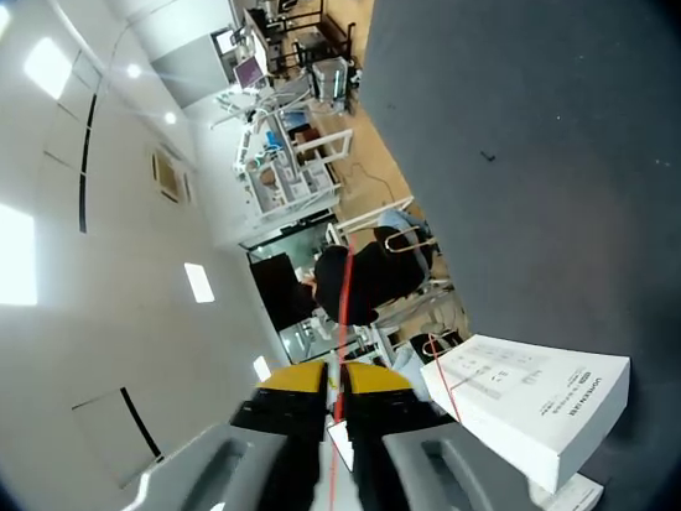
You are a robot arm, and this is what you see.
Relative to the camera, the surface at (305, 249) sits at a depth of 6.148 meters.
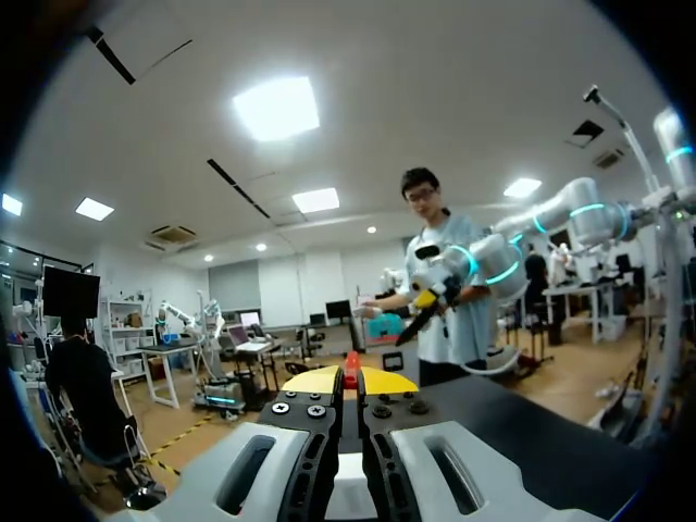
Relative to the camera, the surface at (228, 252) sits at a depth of 4.414 meters.
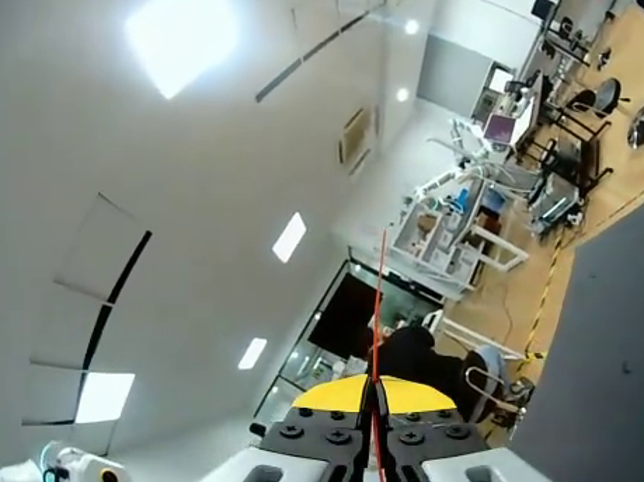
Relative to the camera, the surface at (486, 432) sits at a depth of 1.502 meters.
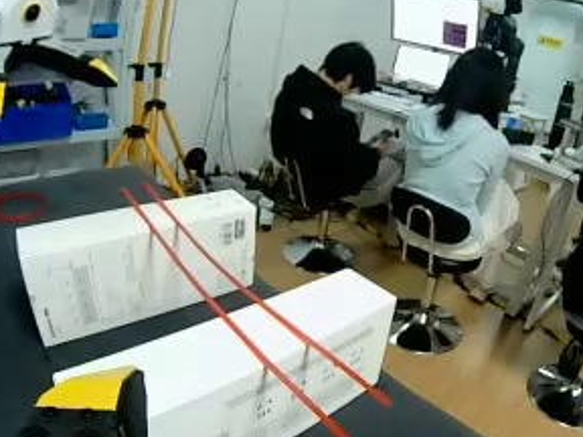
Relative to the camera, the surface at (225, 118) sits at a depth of 2.846 meters.
